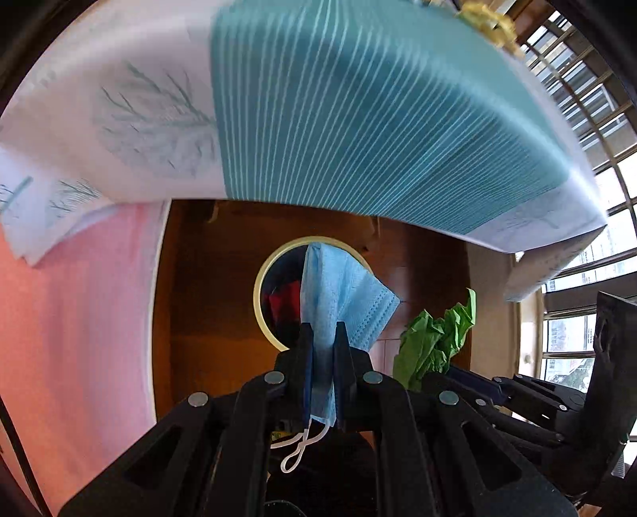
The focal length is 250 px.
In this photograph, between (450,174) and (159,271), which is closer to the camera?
(450,174)

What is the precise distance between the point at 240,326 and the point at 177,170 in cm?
55.0

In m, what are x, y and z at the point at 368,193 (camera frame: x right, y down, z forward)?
(0.035, -0.053, 0.165)

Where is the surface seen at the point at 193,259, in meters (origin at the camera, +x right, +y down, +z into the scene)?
(-0.346, -0.025, 0.623)

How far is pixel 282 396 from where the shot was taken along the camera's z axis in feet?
0.242

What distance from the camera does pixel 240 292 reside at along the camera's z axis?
64.1cm

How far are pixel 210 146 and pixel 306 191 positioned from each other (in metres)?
0.073

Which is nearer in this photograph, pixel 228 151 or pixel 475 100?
pixel 475 100

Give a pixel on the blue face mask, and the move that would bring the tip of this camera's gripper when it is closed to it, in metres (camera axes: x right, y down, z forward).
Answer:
(342, 298), offset (0.013, -0.020, -0.009)

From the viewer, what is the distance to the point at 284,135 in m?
0.111

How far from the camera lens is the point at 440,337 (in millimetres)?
146

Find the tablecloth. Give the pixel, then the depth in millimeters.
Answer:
[358, 111], 94 millimeters

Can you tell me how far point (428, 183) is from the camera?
143 mm

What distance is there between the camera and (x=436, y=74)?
0.221ft

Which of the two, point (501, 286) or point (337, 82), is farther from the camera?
point (501, 286)

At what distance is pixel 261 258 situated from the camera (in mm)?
671

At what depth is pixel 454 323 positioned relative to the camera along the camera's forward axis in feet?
0.473

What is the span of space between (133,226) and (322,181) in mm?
266

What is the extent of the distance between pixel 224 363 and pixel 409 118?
0.668 metres
